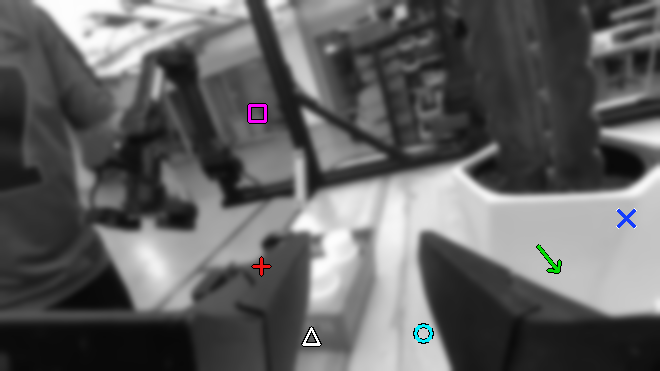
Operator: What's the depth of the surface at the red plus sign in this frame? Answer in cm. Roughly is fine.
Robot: 8cm
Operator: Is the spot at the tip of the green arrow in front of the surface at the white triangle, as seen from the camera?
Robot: yes
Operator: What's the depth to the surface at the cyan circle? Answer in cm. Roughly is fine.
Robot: 31cm
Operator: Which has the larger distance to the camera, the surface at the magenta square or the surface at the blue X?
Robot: the surface at the magenta square
